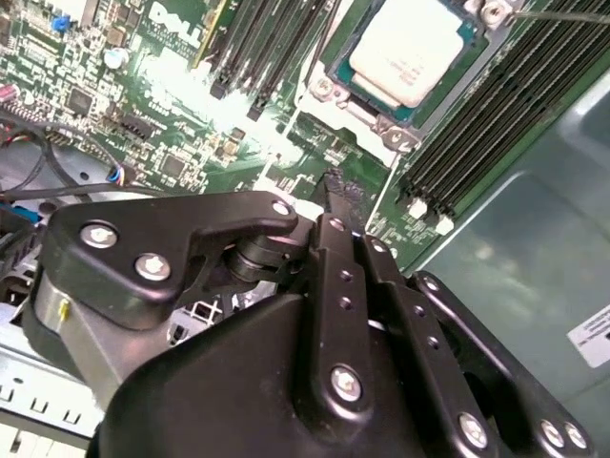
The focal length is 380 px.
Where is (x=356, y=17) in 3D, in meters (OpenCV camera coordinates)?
(0.025, -0.099, 0.177)

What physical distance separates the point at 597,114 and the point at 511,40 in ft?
0.185

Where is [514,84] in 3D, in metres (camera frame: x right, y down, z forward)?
(0.106, -0.072, 0.189)

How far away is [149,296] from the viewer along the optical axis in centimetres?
6.5

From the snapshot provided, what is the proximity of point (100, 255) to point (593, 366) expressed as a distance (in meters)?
0.156

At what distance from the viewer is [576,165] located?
0.586ft

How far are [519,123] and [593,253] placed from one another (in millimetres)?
82

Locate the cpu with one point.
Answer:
[410,49]

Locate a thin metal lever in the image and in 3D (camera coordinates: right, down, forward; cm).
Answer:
[562, 14], at (12.0, -9.8, 17.3)

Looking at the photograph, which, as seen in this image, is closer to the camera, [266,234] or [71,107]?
[266,234]

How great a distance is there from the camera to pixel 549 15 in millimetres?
174

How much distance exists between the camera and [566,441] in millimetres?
80

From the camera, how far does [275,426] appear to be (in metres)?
0.057

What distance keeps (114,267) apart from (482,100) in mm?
194

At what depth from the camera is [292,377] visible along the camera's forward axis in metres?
0.067

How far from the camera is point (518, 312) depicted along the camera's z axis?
0.167 m

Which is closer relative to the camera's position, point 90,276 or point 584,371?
point 90,276

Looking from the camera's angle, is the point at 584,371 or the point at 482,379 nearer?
the point at 482,379

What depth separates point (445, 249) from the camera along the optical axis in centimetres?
23.4
